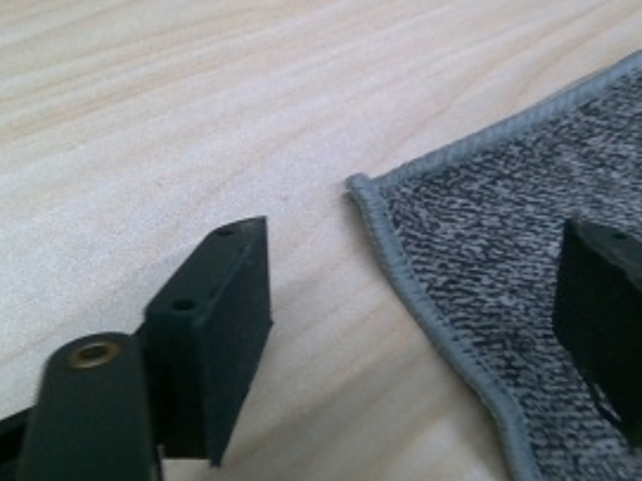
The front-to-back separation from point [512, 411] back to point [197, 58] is 3 centimetres.
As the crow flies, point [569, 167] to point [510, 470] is 8 centimetres.
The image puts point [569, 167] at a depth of 14 centimetres.
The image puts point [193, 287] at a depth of 7 centimetres.
